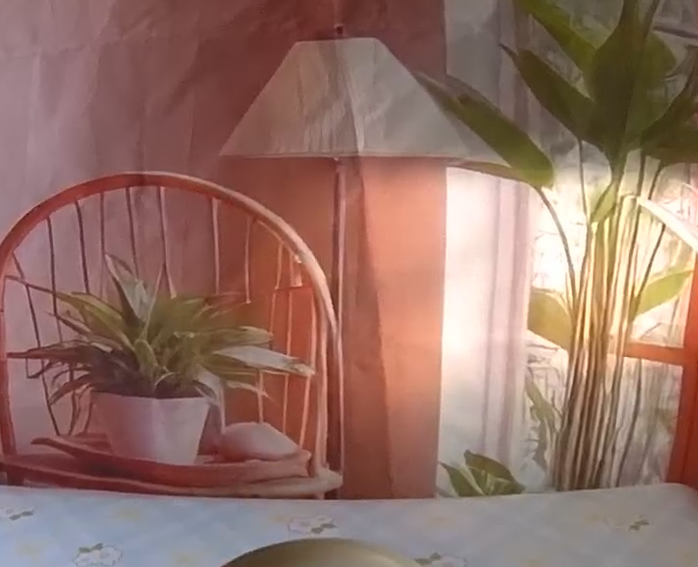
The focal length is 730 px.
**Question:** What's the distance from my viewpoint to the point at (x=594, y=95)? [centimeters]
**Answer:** The point at (x=594, y=95) sits about 70.7 centimeters away.

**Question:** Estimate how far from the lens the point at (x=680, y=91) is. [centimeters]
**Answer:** I'd estimate 69.7 centimeters.

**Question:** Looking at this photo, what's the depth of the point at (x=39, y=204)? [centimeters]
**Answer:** The camera is 74.5 centimeters from the point at (x=39, y=204).

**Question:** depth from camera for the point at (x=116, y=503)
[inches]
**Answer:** About 27.4 inches.

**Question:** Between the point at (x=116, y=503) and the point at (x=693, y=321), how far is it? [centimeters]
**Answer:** approx 65.1 centimeters

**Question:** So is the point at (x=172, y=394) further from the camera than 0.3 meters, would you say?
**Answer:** Yes

